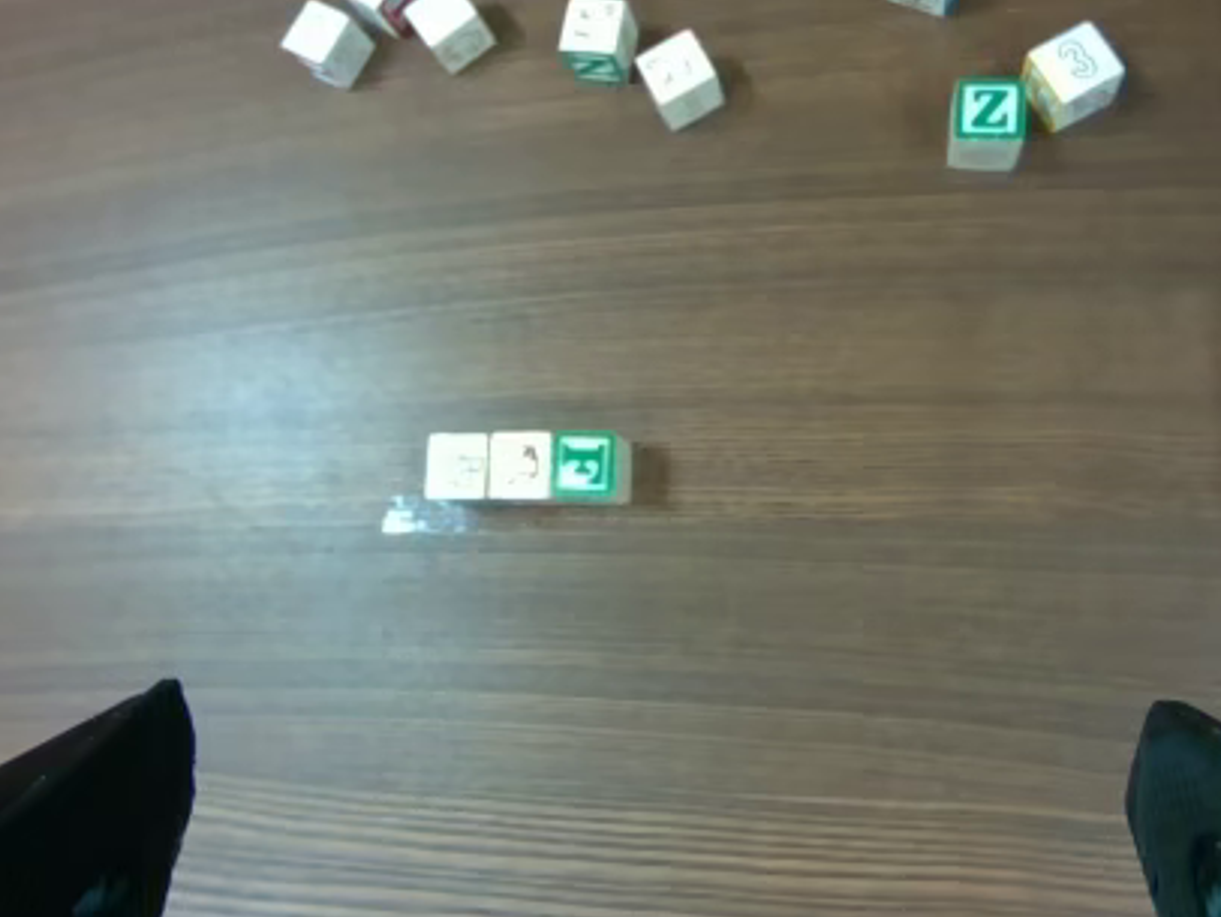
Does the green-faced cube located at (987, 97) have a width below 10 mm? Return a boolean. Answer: False
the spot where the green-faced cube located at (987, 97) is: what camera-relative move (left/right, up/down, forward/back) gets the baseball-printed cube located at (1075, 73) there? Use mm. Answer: left by 37, then down by 9, then forward by 5
